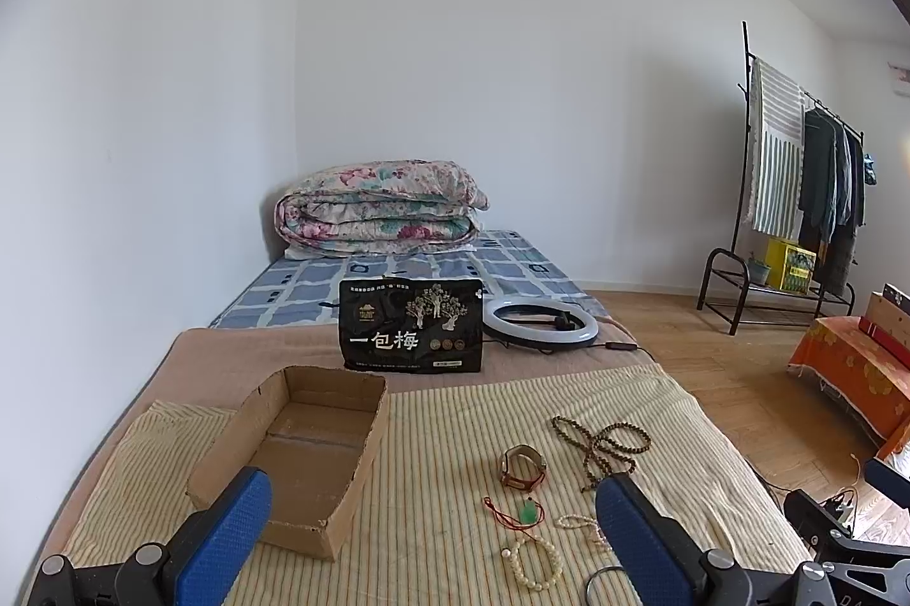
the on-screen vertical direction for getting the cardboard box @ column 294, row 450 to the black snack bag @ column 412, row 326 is up
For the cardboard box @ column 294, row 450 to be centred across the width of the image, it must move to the right.
